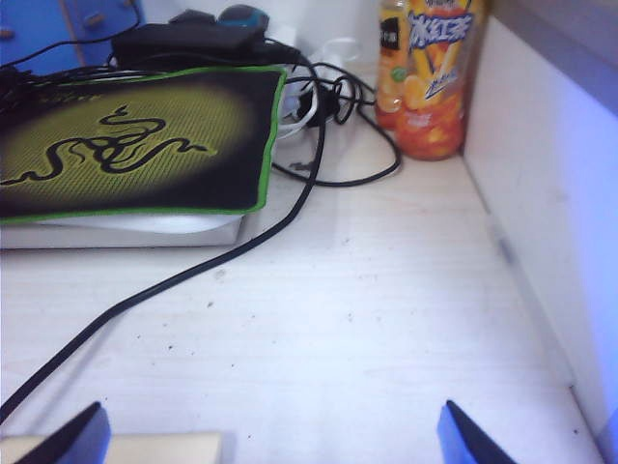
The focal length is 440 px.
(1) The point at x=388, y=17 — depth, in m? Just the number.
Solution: 0.427
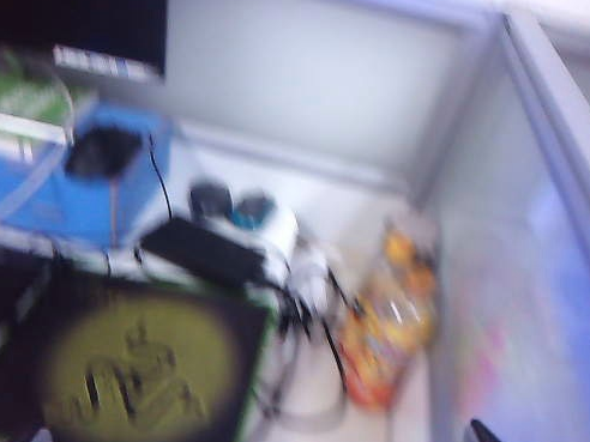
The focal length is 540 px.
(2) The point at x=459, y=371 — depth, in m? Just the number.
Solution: 0.503
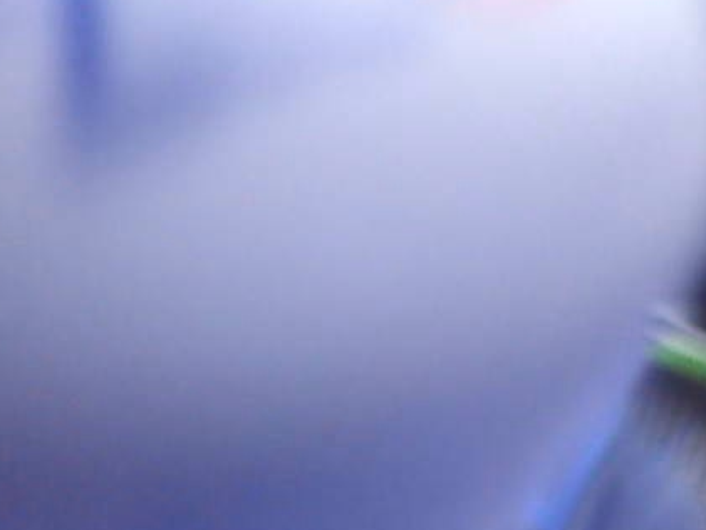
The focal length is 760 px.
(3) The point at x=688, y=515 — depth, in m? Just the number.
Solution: 0.200
